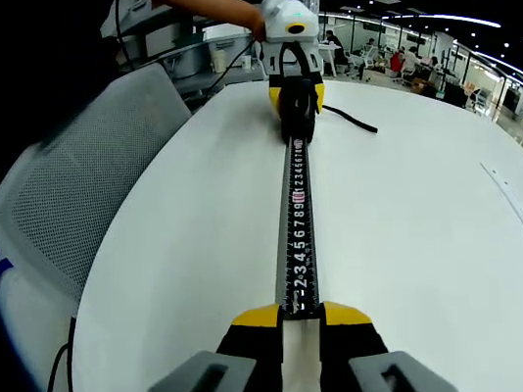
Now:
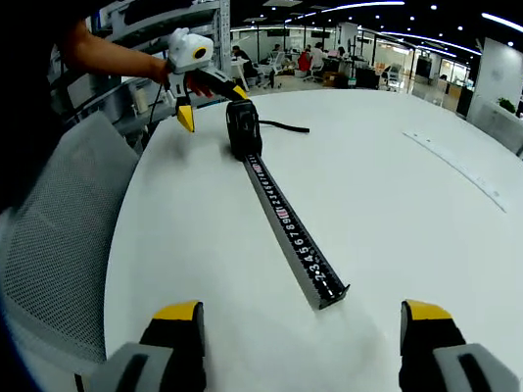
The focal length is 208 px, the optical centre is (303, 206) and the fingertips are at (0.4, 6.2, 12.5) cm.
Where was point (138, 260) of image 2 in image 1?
[144, 219]
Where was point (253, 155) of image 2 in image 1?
[301, 139]
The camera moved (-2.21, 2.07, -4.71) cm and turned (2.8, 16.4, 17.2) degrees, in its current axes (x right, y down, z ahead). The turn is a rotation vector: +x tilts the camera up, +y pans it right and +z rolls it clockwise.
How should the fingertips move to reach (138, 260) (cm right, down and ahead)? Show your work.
Match in image 1: (144, 219)
Lens distortion: significant, but it mostly cancels in the depth
Without the rotation = (144, 219) rotated by (-2.8, -16.4, -17.2) degrees = (36, 309)
Shift in x = 36 − 138 = -102 px
Pixels from centre = 36 − 303 = -267 px
Depth = (focal length × move right − pixels from centre × move ahead) / shift = (208 × (-2.21) − (-267) × (-4.71)) / (-102) = (-459.68 − 1257.57) / (-102) = -1717.25 / (-102) = 16.8 cm
Right of the camera ≈ -18.0 cm
Down from the camera ≈ 5.9 cm
Offset = (right, down, depth) − fingertips = (-18.0, 5.9, 16.8) − (0.4, 6.2, 12.5) = (-18.4, -0.3, 4.3) cm
Is that point where the fingertips would close? no
